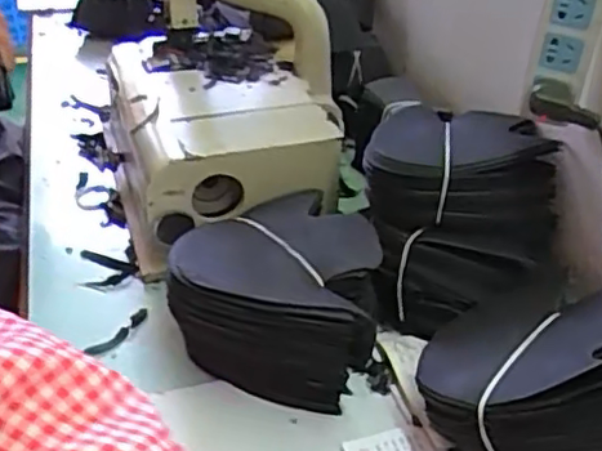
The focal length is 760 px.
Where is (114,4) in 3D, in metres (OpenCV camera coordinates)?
(-0.313, -0.371, 1.292)

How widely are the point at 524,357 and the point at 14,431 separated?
42.2cm

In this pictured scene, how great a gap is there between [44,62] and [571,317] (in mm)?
1004

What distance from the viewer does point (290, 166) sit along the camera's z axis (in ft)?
2.659

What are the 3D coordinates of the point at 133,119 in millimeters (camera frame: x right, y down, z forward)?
(-190, -121, 876)

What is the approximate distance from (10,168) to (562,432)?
2.564ft

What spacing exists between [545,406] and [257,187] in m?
0.393

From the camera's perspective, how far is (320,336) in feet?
2.127

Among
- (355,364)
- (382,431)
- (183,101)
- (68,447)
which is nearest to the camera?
(68,447)

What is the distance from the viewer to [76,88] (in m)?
1.188

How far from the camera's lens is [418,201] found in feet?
2.402

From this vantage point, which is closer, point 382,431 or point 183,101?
point 382,431

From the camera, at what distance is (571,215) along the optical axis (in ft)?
2.483

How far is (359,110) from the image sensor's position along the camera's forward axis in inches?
42.56

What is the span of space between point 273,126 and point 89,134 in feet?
1.134

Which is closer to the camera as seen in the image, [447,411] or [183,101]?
[447,411]

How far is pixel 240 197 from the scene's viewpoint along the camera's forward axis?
33.43 inches

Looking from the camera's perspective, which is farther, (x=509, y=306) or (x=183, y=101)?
(x=183, y=101)

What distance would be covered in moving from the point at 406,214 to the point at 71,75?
0.723m

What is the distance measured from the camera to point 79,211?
3.079ft

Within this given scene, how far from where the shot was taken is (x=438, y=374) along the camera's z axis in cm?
63.6

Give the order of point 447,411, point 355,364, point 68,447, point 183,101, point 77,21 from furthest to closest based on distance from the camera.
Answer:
point 77,21 → point 183,101 → point 355,364 → point 447,411 → point 68,447

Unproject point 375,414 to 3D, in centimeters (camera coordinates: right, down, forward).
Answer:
(6.8, 17.2, 69.3)
